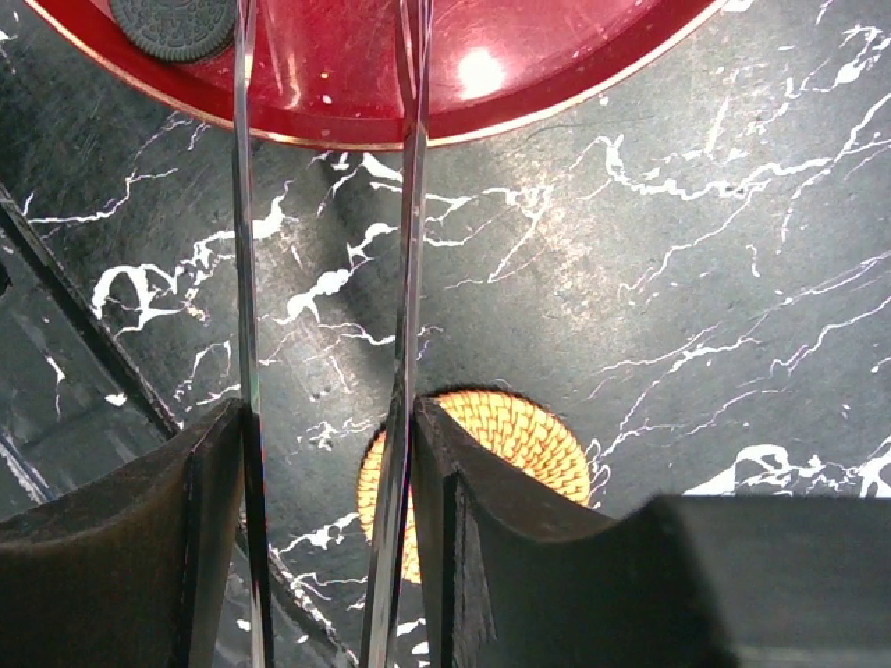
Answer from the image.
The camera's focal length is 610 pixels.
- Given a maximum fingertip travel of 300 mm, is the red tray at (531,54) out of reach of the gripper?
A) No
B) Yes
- A
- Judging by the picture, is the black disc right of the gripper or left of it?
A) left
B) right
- A
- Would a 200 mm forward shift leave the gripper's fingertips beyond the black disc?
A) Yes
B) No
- A
